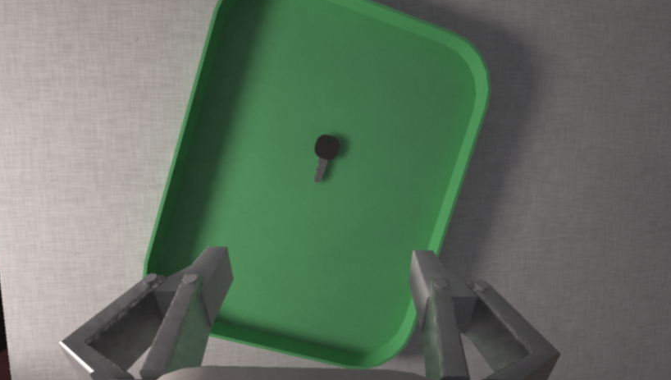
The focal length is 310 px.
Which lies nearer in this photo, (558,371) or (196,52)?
(196,52)

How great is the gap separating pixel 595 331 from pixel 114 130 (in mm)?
470

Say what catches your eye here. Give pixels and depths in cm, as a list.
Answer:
- tray (366,199): 26.5 cm
- key (325,153): 25.5 cm

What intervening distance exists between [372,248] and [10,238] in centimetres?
29.0

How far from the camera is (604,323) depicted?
0.974 feet

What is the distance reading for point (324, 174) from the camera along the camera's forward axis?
0.853 ft

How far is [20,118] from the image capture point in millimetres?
241

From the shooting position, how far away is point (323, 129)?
257 mm

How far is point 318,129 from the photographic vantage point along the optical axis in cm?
25.7

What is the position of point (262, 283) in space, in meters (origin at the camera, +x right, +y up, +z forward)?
(-0.062, -0.080, 0.264)

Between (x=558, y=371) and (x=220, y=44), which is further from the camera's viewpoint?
(x=558, y=371)

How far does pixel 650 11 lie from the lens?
0.901ft

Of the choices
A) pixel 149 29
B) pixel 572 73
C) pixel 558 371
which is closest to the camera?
pixel 149 29

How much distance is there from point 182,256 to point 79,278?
0.085 metres

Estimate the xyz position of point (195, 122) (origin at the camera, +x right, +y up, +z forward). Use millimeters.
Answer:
(-112, 53, 247)

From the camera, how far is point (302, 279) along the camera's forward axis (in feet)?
0.873

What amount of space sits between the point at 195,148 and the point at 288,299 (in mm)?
148

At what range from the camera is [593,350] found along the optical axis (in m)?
0.298
